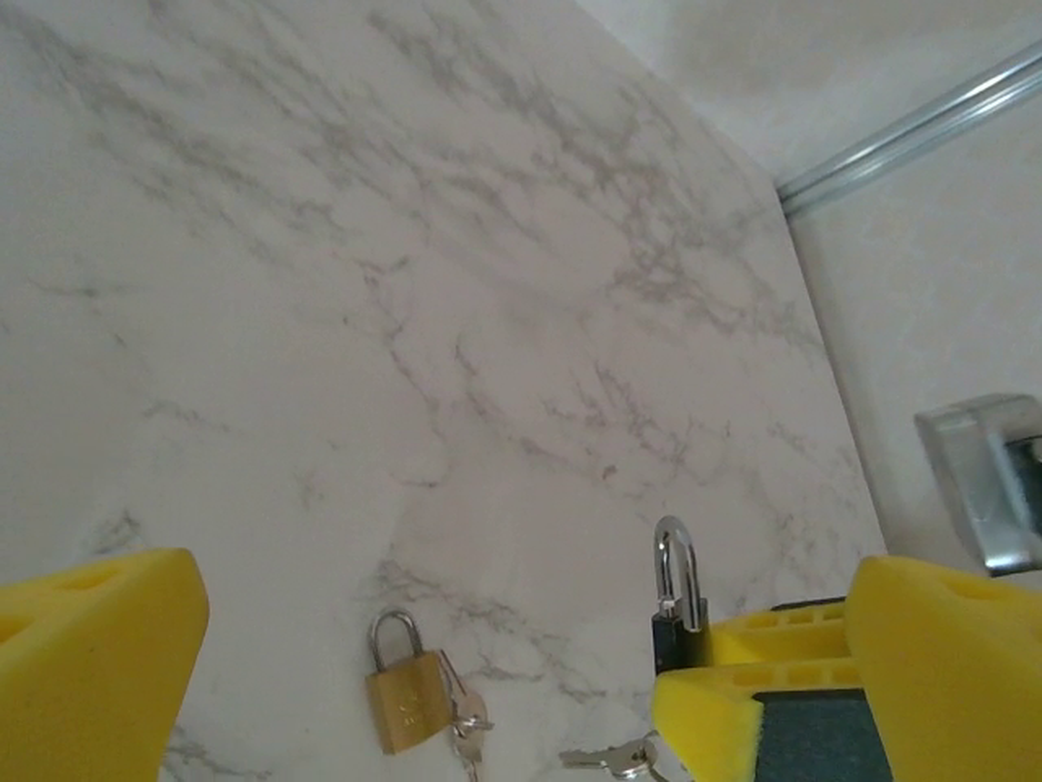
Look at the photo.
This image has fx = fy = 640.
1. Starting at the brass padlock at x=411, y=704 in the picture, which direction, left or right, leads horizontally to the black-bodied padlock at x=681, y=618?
right
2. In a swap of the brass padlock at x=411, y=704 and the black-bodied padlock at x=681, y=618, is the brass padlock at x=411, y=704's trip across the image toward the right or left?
right
